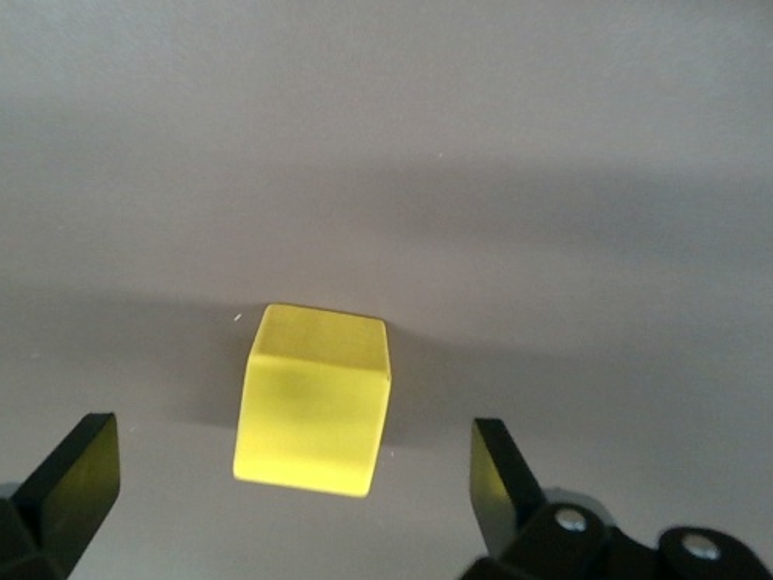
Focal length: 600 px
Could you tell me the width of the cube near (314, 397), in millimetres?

51 mm

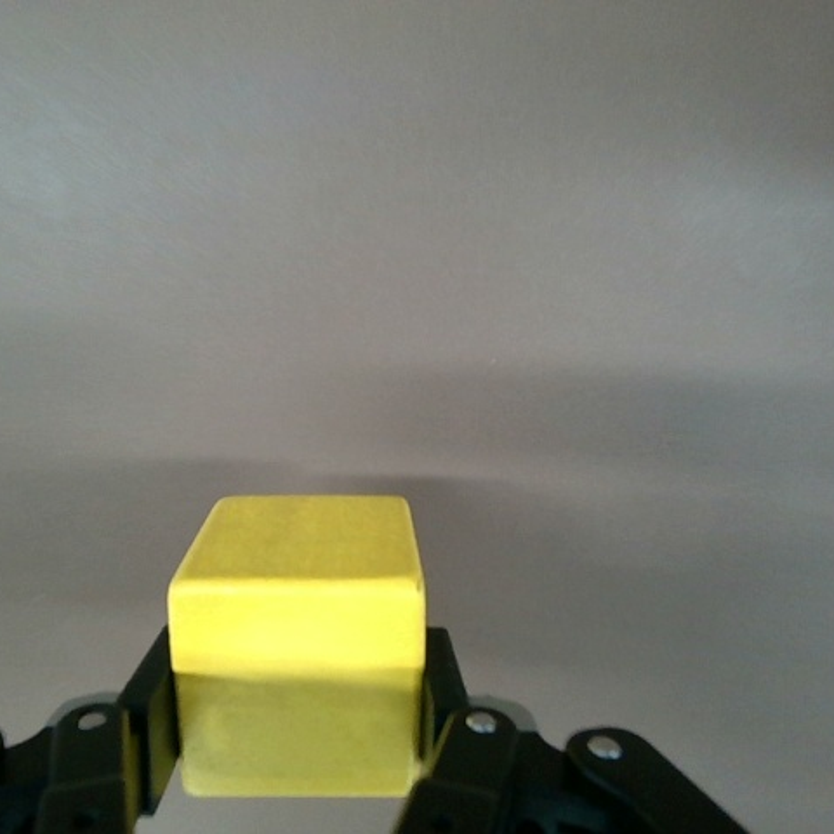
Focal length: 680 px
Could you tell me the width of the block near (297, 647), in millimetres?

49 mm

